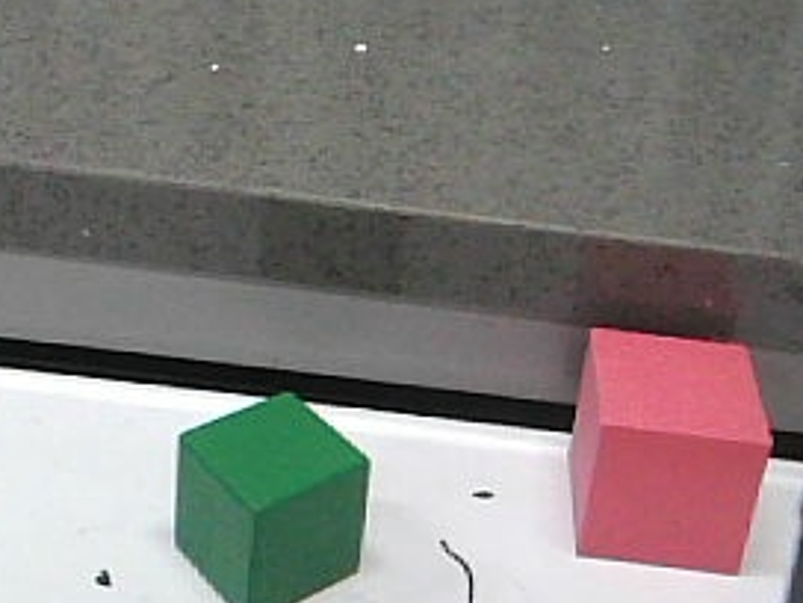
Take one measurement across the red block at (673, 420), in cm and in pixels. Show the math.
Actual span ≈ 8.2 cm
Edge pixels: (656, 564), (683, 341)
Apparent span = √((683 - 656)² + (564 - 341)²) = 225 px
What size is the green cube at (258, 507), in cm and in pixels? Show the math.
Actual span ≈ 7.2 cm
Edge pixels: (182, 546), (361, 456)
Apparent span = √((361 - 182)² + (546 - 456)²) = 200 px
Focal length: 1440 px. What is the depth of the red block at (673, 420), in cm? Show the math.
Distance from the camera = focal length × actual span / apparent span = 1440 × 8.2 / 225 = 52.5 cm
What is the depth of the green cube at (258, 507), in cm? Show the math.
Distance from the camera = focal length × actual span / apparent span = 1440 × 7.2 / 200 = 51.8 cm
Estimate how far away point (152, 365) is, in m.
0.602
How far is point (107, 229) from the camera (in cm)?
57.0
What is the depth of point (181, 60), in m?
0.655
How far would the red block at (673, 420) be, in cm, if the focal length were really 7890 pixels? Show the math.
Distance from the camera = focal length × actual span / apparent span = 7890 × 8.2 / 225 = 287.5 cm
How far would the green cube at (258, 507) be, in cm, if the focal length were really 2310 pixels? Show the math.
Distance from the camera = focal length × actual span / apparent span = 2310 × 7.2 / 200 = 83.2 cm
